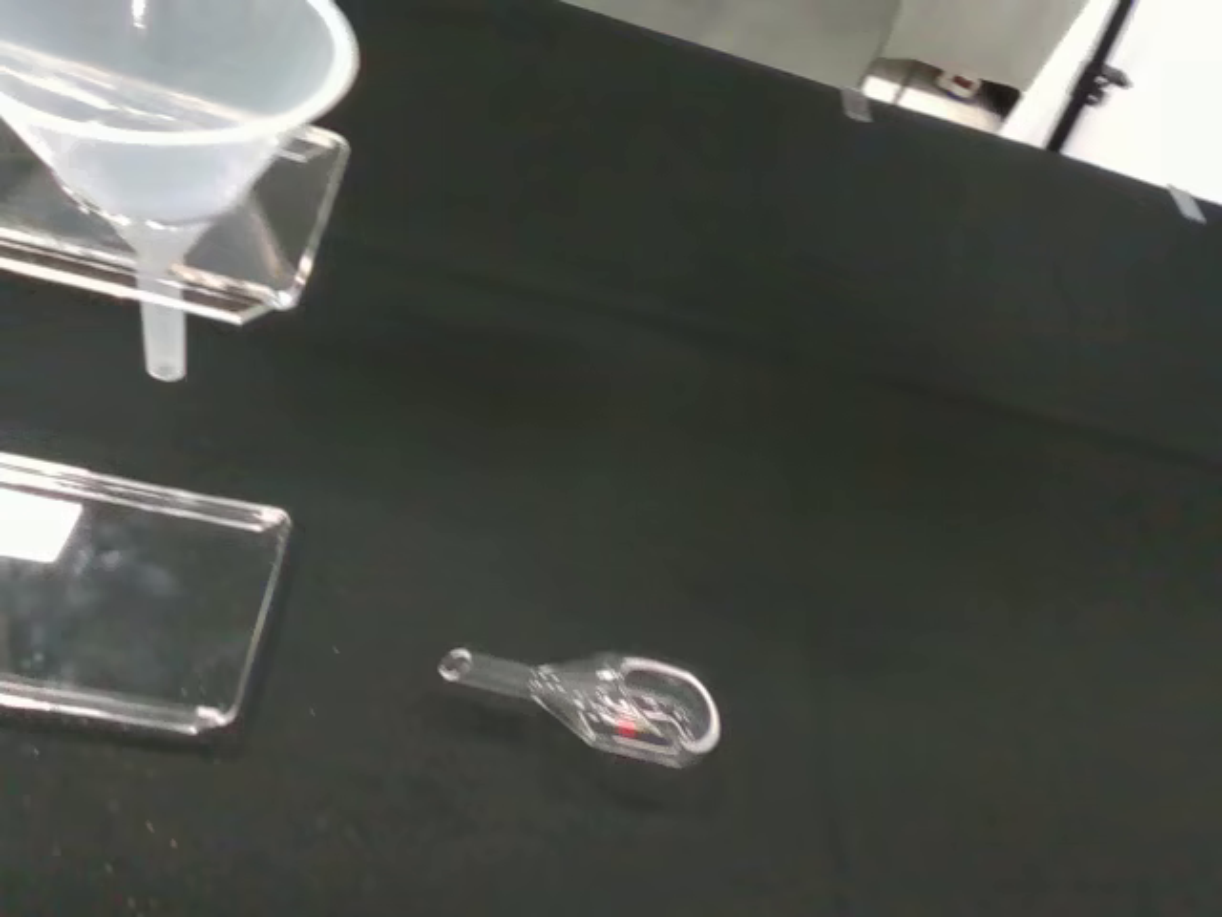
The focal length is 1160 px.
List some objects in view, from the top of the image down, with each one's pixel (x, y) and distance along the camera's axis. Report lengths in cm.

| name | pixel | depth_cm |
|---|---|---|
| black stand | [1096, 77] | 115.6 |
| clear plastic tray | [258, 260] | 28.2 |
| clear plastic tray | [125, 602] | 41.8 |
| clear plastic scoop | [653, 711] | 44.3 |

